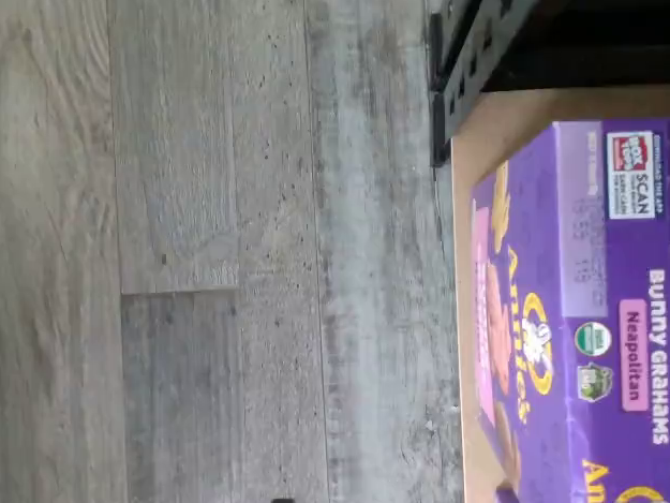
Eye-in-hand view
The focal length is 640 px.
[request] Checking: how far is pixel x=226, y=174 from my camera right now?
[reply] Pixel x=226, y=174 sits about 46.6 centimeters away.
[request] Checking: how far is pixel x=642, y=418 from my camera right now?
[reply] Pixel x=642, y=418 sits about 18.2 centimeters away.
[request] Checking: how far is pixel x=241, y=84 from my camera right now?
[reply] Pixel x=241, y=84 sits about 46.8 centimeters away.
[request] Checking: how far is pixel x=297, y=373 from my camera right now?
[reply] Pixel x=297, y=373 sits about 45.8 centimeters away.
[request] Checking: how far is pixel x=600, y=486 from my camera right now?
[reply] Pixel x=600, y=486 sits about 18.2 centimeters away.
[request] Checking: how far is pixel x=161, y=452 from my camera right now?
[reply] Pixel x=161, y=452 sits about 46.0 centimeters away.
